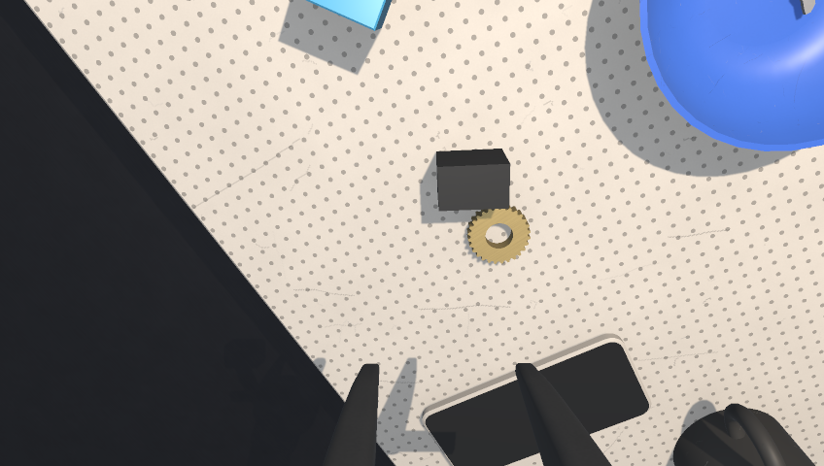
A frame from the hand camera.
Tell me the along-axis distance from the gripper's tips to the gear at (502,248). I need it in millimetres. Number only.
126
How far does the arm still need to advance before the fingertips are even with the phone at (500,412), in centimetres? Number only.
13.1
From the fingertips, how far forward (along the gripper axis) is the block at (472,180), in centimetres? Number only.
10.3
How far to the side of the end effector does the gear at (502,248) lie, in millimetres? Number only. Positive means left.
-44
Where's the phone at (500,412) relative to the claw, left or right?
right
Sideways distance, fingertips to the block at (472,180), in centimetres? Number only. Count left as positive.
-2.1
